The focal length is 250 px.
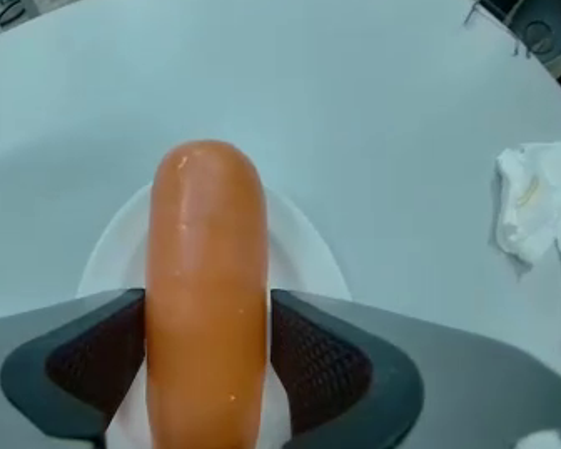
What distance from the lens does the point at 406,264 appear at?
15.3 cm

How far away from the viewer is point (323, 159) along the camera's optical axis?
0.161 m

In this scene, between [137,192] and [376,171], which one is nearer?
[137,192]

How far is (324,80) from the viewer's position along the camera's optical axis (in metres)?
0.182

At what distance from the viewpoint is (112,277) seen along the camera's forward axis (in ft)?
0.396

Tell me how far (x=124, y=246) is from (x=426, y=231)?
0.182m

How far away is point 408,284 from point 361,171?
73 millimetres

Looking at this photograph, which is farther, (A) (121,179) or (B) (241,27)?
(B) (241,27)

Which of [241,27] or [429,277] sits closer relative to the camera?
[429,277]

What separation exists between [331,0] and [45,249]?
0.362 metres

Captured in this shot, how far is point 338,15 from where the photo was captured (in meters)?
0.217

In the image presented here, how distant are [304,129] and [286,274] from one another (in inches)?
3.67

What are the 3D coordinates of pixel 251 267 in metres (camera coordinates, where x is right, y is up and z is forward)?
(-0.011, -0.017, 0.101)

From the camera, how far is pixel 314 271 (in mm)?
146

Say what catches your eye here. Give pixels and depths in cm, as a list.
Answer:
- small round white plate (116, 242): 12.3 cm
- smooth orange sausage (209, 281): 9.2 cm

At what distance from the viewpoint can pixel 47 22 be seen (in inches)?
5.41

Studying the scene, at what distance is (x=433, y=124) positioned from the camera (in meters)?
0.192

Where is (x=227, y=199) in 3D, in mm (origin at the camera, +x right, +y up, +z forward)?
(-19, 9, 92)
